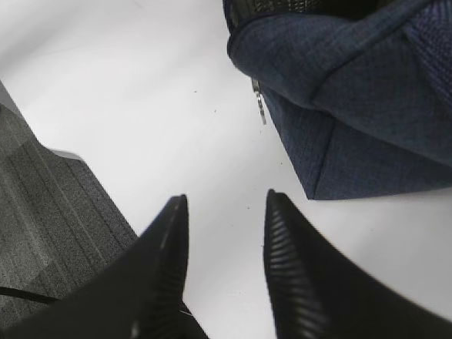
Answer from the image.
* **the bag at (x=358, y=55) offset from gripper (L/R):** 5 cm to the right
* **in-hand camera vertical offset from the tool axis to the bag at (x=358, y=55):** 4 cm up
